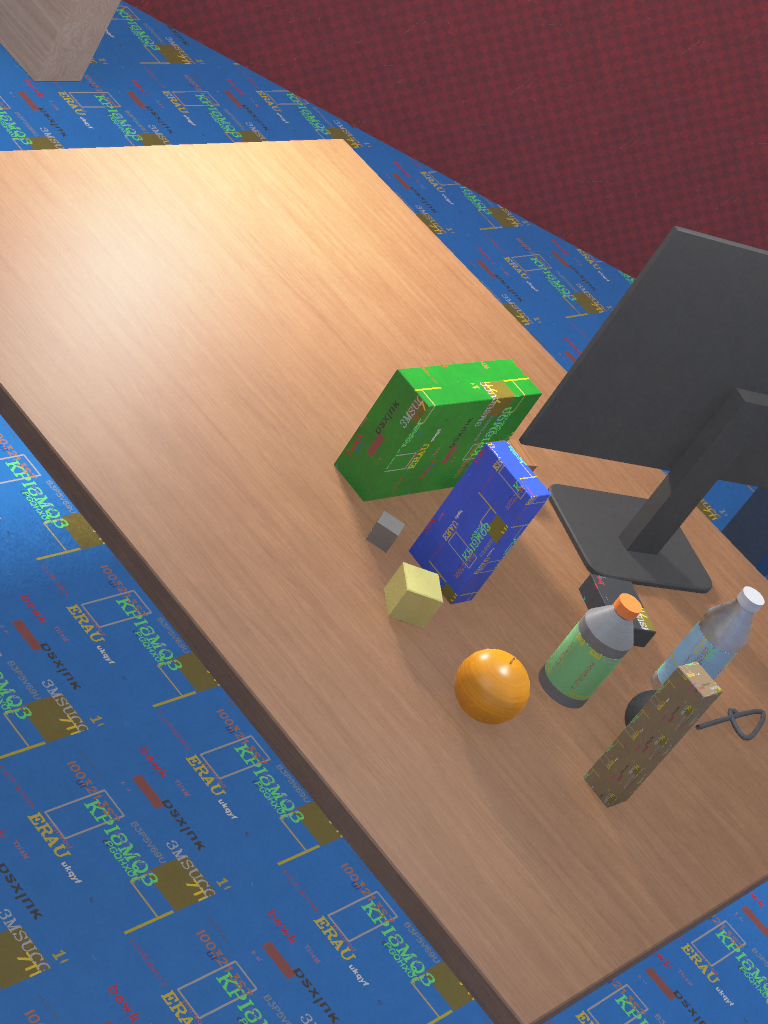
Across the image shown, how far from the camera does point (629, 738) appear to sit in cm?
225.1

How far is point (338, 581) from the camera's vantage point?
7.666ft

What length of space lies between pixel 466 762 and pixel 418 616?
0.20 m

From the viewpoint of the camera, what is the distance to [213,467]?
237.4 centimetres

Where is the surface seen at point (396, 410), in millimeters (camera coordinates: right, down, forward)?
(15, -120, 2427)

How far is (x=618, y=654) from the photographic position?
2.34m

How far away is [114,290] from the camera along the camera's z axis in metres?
2.54

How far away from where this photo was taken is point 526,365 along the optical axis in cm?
294.4

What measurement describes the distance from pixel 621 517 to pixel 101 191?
81.2cm

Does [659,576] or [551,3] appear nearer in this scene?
[659,576]

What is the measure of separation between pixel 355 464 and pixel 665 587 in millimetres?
477

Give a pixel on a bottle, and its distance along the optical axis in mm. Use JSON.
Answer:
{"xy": [714, 637], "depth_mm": 2434}

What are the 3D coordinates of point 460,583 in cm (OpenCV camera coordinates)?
(8.9, 8.4, 240.1)

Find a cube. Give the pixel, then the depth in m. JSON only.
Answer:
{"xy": [413, 595], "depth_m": 2.316}

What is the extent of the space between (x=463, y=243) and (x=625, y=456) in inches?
95.49

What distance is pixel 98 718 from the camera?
10.257 ft

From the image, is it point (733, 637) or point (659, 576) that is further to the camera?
point (659, 576)

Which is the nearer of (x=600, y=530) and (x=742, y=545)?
(x=600, y=530)

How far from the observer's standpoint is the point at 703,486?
2.64 meters
